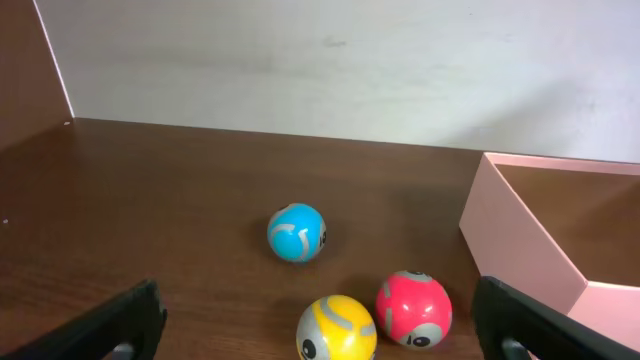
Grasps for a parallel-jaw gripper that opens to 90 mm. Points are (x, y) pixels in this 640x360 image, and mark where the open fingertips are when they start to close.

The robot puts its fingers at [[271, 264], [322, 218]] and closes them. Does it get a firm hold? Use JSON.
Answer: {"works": true}

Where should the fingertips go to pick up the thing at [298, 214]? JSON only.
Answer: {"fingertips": [[258, 238], [336, 237]]}

